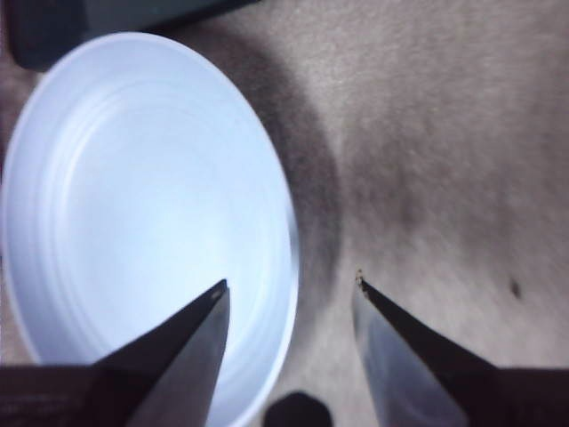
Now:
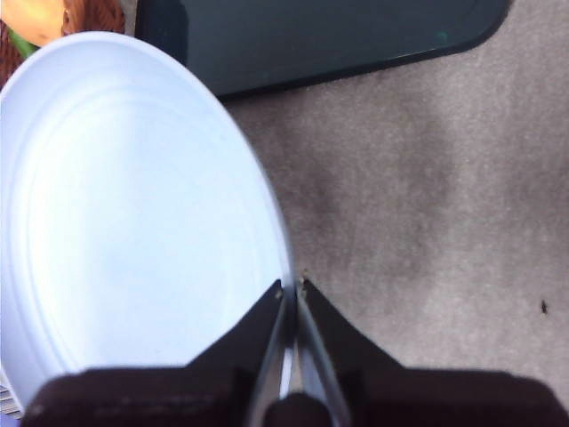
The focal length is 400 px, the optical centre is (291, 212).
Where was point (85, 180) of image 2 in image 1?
out of view
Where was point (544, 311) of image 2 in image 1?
[516, 294]
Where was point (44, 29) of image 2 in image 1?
out of view
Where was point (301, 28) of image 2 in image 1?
out of view
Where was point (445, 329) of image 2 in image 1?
hidden
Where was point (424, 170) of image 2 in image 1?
[361, 120]
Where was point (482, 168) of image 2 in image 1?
[432, 112]
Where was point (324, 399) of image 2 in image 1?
on the gripper
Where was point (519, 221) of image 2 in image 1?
[481, 179]
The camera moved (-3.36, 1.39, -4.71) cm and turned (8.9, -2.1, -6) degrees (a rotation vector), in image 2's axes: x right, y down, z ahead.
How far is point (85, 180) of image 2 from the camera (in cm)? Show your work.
Match in image 1: out of view, so can't triangulate
Estimated depth ≈ 19.7 cm
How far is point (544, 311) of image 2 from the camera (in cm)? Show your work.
Match in image 1: (516, 294)
Lens distortion: small
With the camera's turn undone = (516, 294) rotated by (-8.9, 2.1, 6) degrees = (534, 390)
Disparity in y = 390 - 311 = 79 px
Pixels from centre = 390 - 212 = 178 px
Depth = (focal length × move down - pixels from centre × move ahead) / disparity = (400 × 1.39 - 178 × (-4.71)) / 79 = (556 - (-838.38)) / 79 = 1394.38 / 79 = 17.7 cm
